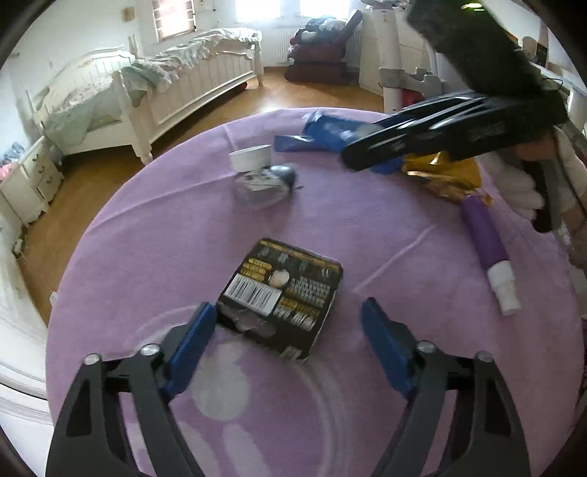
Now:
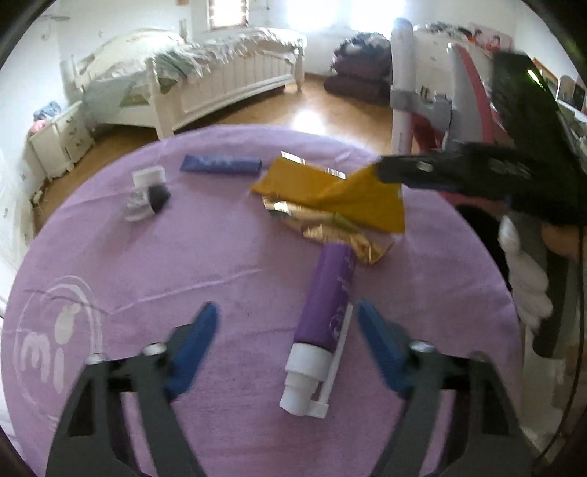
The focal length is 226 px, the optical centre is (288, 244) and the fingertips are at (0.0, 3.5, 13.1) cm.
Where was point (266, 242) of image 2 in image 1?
[421, 204]
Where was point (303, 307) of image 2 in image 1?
[475, 246]
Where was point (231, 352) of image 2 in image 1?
[458, 293]
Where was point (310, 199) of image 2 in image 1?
[429, 167]
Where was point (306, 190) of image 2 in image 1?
[422, 160]
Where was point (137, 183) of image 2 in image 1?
[237, 165]
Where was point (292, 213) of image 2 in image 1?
[431, 178]
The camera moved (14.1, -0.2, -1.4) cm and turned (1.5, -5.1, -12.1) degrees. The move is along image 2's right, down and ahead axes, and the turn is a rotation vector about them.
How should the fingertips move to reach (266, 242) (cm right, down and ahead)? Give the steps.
Match in image 1: (421, 204)
Lens distortion: too large to triangulate
Depth ~ 16.3 cm
Right of the camera = (x - centre x) * depth / focal length = (266 - 288) * 16.3 / 226 = -1.6 cm
Down from the camera = (y - centre y) * depth / focal length = (242 - 244) * 16.3 / 226 = -0.1 cm
From the fingertips = (right, down, depth) - fingertips = (-1.6, -0.1, 16.3) - (0.0, 3.5, 13.1) = (-1.6, -3.6, 3.2) cm
Between the fingers? no
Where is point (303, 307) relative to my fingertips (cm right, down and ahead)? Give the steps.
Match in image 1: (475, 246)
Lens distortion: too large to triangulate
Depth ~ 13.4 cm
Right of the camera ~ 0.9 cm
Down from the camera ~ 3.9 cm
From the fingertips = (right, down, depth) - fingertips = (0.9, 3.9, 13.4) - (0.0, 3.5, 13.1) = (0.9, 0.4, 0.3) cm
Between the fingers? yes
